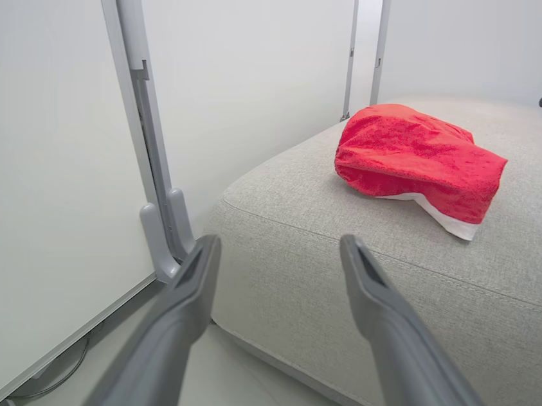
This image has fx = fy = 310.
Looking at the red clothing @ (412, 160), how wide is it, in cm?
11

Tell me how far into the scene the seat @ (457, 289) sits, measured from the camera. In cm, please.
30

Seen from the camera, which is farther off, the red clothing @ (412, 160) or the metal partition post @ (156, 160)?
metal partition post

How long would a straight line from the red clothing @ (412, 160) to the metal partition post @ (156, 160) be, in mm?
503

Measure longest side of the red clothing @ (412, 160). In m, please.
0.19

